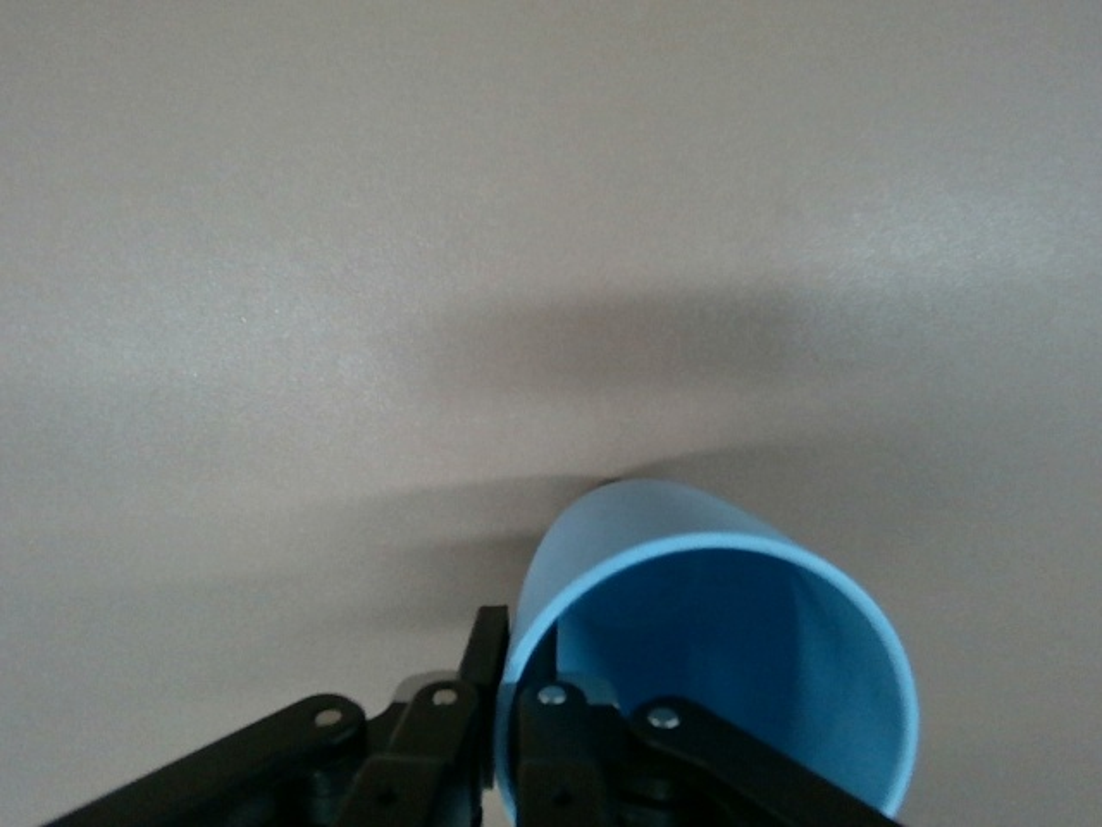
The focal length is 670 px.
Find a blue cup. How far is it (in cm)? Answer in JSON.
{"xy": [672, 593], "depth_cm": 21.8}
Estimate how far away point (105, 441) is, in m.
0.204
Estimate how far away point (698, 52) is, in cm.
20.2
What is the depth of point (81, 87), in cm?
19.1
